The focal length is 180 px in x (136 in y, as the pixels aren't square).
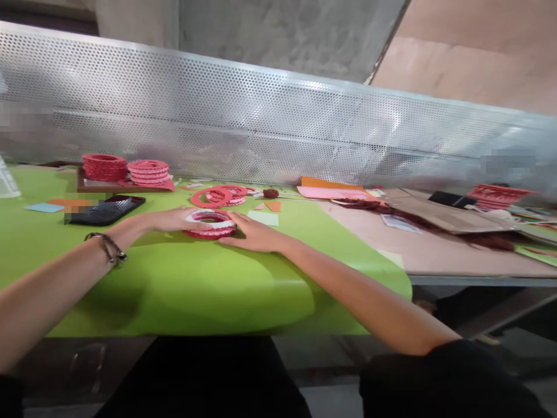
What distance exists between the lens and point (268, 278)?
264mm

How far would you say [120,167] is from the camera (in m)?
0.48

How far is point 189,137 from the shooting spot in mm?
937

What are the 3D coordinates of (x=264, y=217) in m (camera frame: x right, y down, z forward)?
(-0.038, 0.029, 0.470)

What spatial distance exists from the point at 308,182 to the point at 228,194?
1.569ft

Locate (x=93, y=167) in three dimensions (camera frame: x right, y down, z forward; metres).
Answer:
(-0.543, -0.163, 0.433)

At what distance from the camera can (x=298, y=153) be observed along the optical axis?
955 millimetres

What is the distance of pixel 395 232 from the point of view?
55.8cm

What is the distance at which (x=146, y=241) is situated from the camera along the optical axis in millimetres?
259

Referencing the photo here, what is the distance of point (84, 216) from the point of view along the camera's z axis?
266mm

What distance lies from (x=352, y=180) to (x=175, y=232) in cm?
93.2

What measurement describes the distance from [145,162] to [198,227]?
44.1 cm

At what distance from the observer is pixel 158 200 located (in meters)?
0.44

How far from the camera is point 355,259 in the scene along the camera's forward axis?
0.37 meters

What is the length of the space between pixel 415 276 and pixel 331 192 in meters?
0.49

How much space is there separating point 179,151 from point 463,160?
147.3cm

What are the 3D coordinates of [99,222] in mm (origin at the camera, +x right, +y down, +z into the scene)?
(-327, 34, 273)
